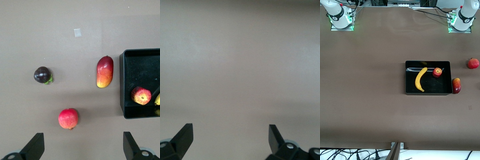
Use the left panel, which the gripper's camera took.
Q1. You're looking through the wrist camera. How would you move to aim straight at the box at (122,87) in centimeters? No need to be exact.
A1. 12 cm right, 3 cm up

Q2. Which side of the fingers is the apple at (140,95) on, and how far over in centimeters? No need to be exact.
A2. 19 cm right

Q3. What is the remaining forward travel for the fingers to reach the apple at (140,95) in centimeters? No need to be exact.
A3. 34 cm

